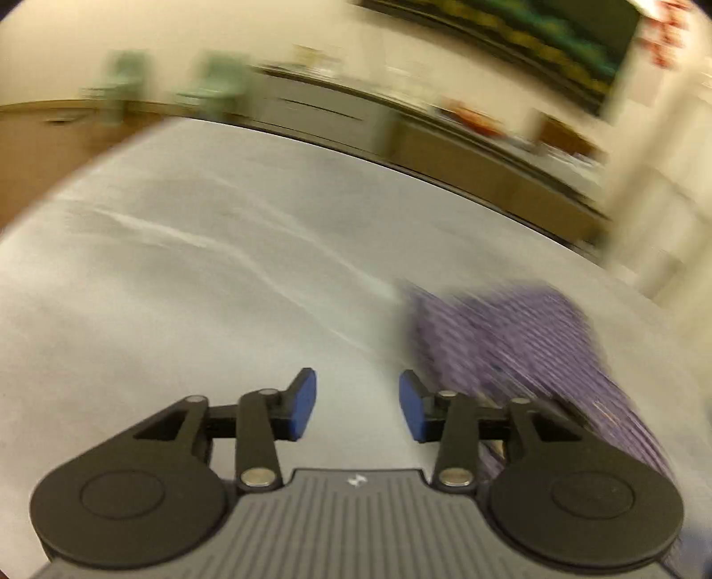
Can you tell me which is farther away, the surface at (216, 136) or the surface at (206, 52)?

That's the surface at (206, 52).

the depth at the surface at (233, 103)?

127.2 cm from the camera.

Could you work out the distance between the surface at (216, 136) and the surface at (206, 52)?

About 136.5 cm.

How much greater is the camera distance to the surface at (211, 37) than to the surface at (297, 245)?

About 81.6 cm.

